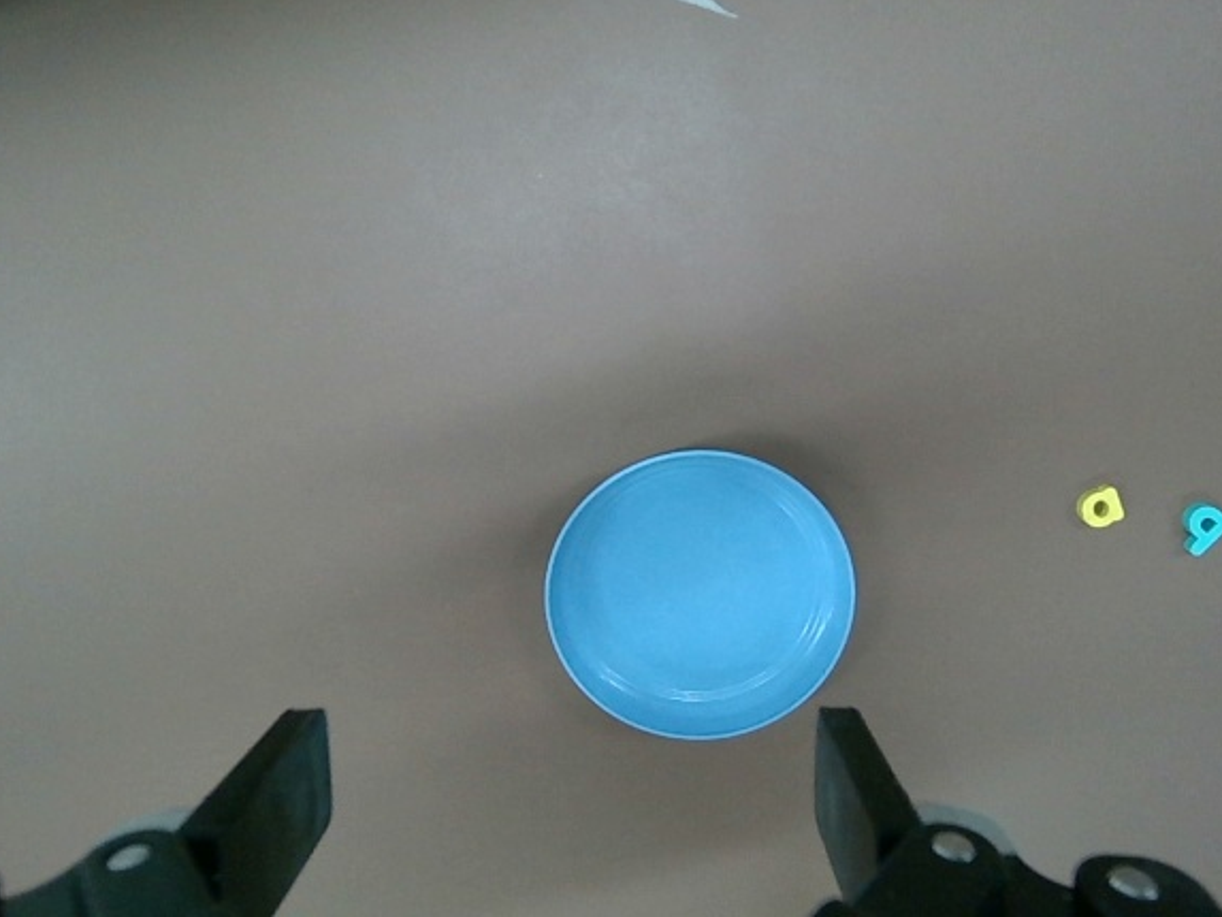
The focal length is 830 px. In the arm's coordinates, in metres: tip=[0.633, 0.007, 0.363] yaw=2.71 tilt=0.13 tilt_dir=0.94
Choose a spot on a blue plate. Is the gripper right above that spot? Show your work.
Blue plate: pixel (698, 585)
Spot straight below the gripper: (625, 386)
Offset right in the picture ≈ 0.045 m
Offset up in the picture ≈ -0.131 m
Picture right, in the arm's axes = (cos(yaw), sin(yaw)) = (cos(2.71), sin(2.71)) = (-0.908, 0.418)
Picture up, in the arm's axes = (-sin(yaw), cos(yaw)) = (-0.418, -0.908)
Move = offset right * picture right + offset up * picture up = 0.045 * (-0.908, 0.418) + (-0.131) * (-0.418, -0.908) = (0.014, 0.138) m
Target = tip + move = (0.633, 0.007) + (0.014, 0.138) = (0.647, 0.145) m
Length of the move = sqrt(0.014^2 + 0.138^2) = 0.139 m
Lined up (within 0.02 m)? 0.139 >= 0.02, so no
